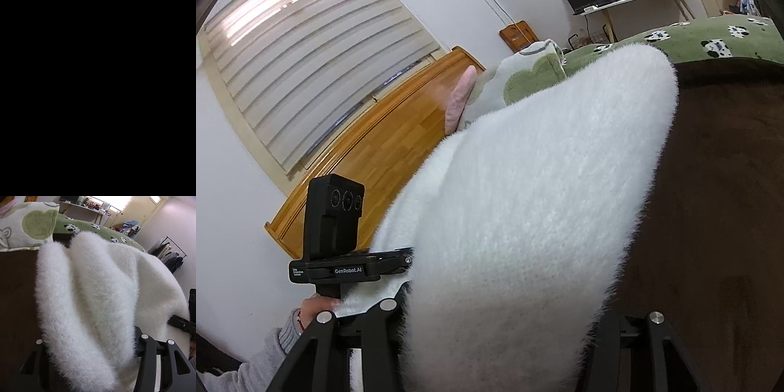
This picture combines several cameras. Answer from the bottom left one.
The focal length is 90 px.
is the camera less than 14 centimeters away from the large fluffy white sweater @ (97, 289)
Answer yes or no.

yes

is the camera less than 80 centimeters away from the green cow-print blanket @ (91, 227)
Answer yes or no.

yes

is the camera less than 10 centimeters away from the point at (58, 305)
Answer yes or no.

yes

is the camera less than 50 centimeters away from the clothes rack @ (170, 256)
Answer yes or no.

no

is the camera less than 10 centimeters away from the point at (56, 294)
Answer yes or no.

yes

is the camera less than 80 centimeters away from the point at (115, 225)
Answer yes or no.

no

